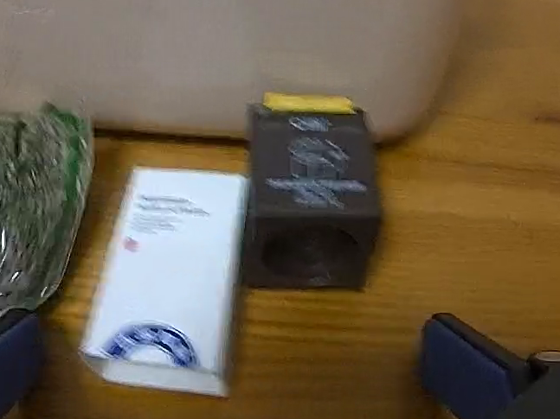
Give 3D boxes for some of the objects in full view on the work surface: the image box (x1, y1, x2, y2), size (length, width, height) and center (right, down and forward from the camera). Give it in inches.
- black box: [241, 105, 381, 289]; [1.4, 1.3, 1.3]; [0.2, 0.0, 6.8] in

